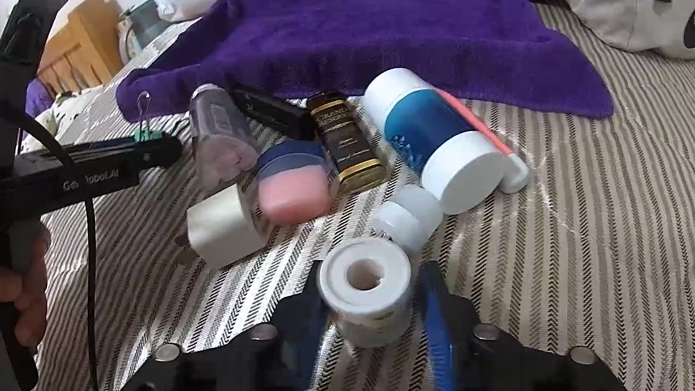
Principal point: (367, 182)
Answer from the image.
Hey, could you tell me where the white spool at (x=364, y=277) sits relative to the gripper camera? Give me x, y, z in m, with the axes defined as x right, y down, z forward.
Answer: (-0.004, 0.029, 0.104)
